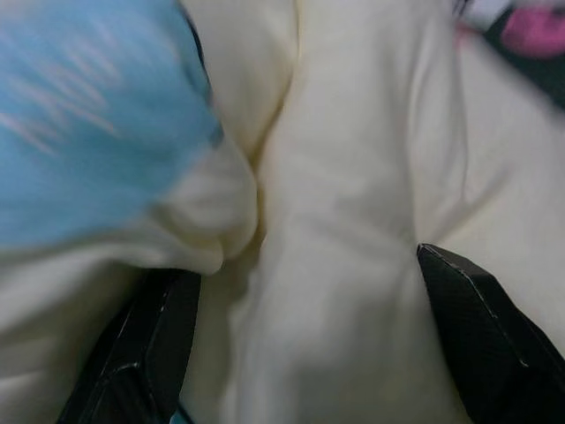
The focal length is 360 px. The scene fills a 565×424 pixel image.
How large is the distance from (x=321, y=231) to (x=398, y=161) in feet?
0.127

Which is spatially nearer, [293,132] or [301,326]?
[301,326]

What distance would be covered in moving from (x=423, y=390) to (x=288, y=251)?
1.89 inches

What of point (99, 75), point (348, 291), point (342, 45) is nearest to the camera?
point (99, 75)

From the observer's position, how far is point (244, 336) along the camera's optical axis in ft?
0.299

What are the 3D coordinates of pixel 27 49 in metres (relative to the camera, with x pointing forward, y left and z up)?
(0.063, 0.046, 0.028)

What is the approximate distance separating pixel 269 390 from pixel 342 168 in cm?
5.9

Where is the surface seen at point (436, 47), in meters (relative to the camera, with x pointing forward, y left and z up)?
(0.135, -0.058, 0.061)

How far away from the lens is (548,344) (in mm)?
69

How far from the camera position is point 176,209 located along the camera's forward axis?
0.227 ft

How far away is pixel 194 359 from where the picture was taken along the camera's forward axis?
93 mm

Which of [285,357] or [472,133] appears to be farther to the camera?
[472,133]

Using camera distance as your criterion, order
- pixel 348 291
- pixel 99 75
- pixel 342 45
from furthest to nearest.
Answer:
pixel 342 45, pixel 348 291, pixel 99 75

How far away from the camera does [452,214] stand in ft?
0.381

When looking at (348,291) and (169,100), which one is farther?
(348,291)

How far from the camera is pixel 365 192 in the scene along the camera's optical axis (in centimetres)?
9.9

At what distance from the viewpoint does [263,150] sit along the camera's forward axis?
111mm

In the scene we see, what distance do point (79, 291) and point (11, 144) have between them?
0.028 m

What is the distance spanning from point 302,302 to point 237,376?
2.7cm

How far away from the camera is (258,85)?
4.27 inches

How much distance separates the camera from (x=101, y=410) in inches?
2.41

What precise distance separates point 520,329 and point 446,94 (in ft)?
0.286

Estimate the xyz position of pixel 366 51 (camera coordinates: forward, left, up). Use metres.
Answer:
(0.121, -0.028, 0.053)
